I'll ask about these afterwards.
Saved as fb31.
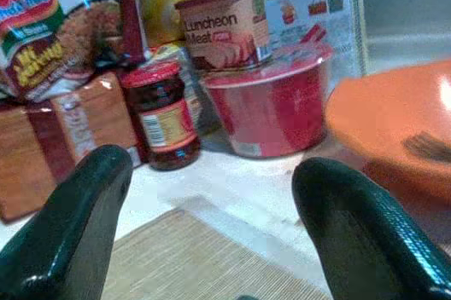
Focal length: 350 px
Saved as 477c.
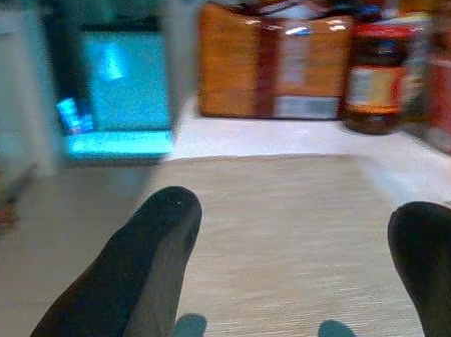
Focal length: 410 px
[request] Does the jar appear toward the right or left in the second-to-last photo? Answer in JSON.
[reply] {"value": "left"}
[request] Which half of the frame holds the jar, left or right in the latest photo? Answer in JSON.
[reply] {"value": "right"}
